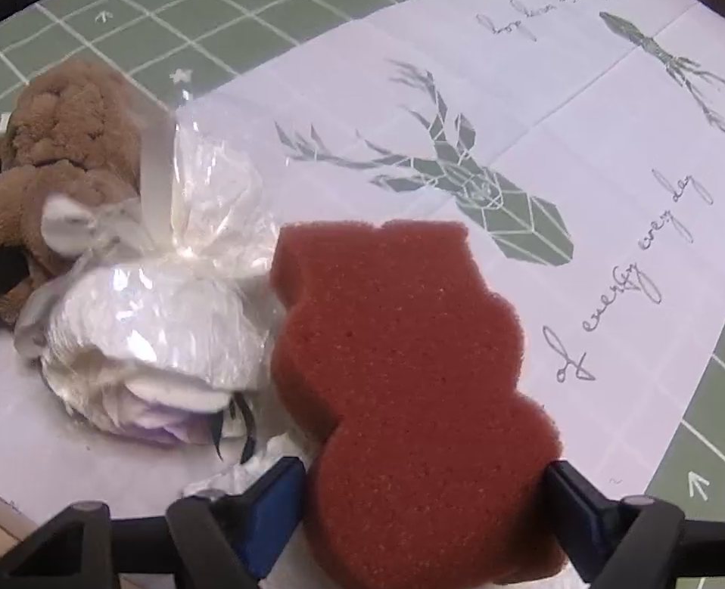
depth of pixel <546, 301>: 25.5 centimeters
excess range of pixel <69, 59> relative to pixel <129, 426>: 13.3 centimeters
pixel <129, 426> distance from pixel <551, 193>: 23.7 centimeters
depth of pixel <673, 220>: 30.0 centimeters
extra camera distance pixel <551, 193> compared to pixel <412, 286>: 13.7 centimeters
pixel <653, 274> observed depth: 27.5 centimeters
